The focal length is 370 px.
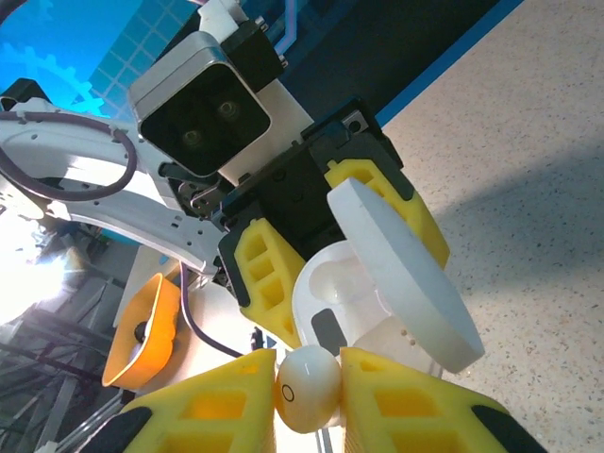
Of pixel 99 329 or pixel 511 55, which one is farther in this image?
pixel 99 329

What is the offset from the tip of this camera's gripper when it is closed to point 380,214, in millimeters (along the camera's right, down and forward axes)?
(19, -39, 4)

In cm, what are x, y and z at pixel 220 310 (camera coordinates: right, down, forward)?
(-15.9, 15.3, 70.8)

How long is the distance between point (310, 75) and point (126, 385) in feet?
2.27

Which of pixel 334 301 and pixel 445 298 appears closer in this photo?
pixel 445 298

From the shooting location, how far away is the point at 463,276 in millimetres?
378

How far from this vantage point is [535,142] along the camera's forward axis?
0.41m

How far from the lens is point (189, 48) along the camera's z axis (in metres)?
0.13

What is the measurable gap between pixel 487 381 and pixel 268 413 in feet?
1.00

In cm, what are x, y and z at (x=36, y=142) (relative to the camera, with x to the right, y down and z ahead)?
(-23.2, -7.7, 31.7)

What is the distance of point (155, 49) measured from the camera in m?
0.61

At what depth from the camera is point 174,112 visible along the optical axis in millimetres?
133

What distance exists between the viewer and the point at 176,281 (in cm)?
90.4

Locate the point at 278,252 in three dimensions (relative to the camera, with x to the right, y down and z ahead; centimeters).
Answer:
(-1.0, 0.9, 14.8)

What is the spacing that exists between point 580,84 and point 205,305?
2.302ft

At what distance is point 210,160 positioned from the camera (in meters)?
0.16

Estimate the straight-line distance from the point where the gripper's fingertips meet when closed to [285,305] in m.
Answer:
0.04

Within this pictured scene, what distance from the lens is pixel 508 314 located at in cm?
32.6

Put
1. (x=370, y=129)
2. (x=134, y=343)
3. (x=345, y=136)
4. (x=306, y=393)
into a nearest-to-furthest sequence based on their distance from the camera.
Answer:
(x=306, y=393), (x=345, y=136), (x=370, y=129), (x=134, y=343)

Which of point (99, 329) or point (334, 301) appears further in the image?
point (99, 329)

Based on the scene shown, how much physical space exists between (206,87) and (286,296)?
8.1 centimetres

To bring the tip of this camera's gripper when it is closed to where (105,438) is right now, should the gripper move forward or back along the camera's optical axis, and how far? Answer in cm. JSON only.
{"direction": "back", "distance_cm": 3.8}

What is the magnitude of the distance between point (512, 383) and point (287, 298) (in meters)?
0.25

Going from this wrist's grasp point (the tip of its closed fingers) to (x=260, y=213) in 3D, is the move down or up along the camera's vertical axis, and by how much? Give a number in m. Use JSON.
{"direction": "up", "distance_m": 0.042}

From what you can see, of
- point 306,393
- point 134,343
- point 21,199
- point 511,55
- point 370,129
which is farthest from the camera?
point 134,343

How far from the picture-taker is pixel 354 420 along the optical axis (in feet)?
0.21

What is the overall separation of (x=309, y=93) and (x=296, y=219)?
0.55 m
